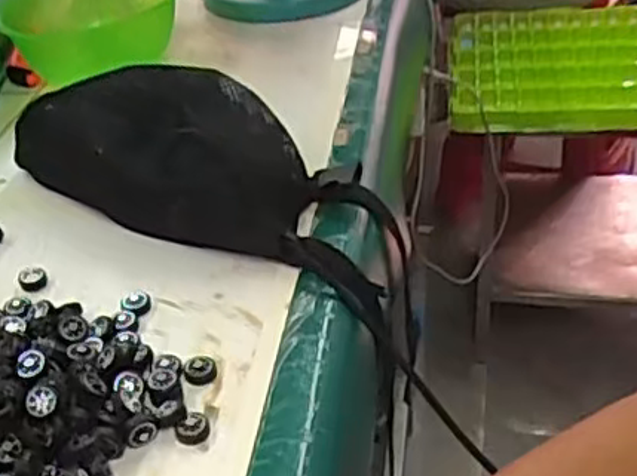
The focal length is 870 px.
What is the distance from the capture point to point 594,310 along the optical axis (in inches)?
61.37

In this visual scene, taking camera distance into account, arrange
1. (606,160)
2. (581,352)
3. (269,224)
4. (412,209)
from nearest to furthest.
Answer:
(269,224), (412,209), (581,352), (606,160)

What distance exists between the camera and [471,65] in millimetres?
1532

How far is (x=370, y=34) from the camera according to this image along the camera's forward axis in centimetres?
93.1

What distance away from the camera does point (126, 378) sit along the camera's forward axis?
1.622 feet

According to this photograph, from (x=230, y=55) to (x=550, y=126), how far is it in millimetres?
622

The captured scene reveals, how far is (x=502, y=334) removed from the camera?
1.58m

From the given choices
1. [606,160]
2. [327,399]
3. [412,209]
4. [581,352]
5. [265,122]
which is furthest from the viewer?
[606,160]

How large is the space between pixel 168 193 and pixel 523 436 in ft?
3.96

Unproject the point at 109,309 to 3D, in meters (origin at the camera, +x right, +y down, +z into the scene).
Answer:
(-0.138, 0.047, 0.565)

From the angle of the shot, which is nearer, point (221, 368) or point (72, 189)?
point (221, 368)

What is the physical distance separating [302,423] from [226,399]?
0.05 meters

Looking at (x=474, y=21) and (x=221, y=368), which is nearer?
(x=221, y=368)

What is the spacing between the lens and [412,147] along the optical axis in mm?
1304

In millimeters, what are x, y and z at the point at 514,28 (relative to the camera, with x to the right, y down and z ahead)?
(357, -384, 1669)

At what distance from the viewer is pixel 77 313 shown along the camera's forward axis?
1.825 feet

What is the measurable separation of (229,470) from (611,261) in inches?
50.64

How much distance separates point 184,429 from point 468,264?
1.54m

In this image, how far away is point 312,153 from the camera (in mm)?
931

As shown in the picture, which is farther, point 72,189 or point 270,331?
point 72,189

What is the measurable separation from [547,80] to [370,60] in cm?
68.9

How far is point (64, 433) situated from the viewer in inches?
17.97

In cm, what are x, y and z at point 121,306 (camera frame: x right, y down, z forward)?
(-13.0, 4.5, 56.5)
